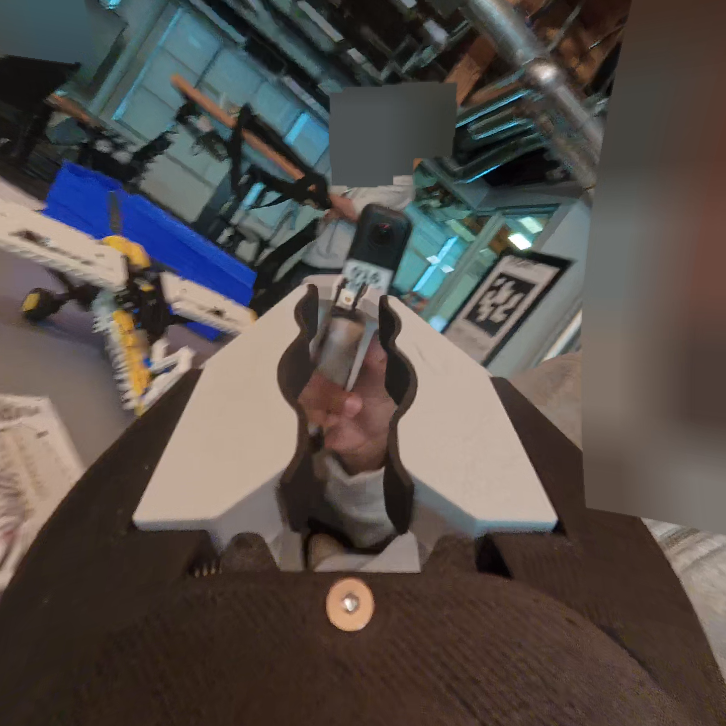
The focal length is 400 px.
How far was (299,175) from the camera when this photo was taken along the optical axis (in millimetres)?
1684

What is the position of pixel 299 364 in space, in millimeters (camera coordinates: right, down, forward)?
(-16, -1, 101)

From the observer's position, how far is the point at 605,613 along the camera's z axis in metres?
0.06

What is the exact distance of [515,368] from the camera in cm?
337.2

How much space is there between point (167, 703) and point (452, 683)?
0.100ft

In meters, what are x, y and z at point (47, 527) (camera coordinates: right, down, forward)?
(-0.049, 0.025, 0.064)

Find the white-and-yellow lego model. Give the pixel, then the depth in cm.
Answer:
(86, 262), 31.5 cm

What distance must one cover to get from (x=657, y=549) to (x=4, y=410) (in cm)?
34.1

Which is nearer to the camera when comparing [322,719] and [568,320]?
[322,719]

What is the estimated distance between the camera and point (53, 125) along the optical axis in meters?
3.89

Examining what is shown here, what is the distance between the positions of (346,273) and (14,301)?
31.7 cm

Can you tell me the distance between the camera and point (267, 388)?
0.294 feet

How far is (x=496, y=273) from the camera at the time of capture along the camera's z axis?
995 millimetres

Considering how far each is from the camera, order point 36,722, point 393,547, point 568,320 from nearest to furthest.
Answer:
1. point 36,722
2. point 393,547
3. point 568,320

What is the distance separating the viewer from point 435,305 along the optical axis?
4.40 m

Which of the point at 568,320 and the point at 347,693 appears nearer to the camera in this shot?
the point at 347,693

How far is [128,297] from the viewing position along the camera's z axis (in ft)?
1.09

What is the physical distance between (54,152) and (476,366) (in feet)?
17.67
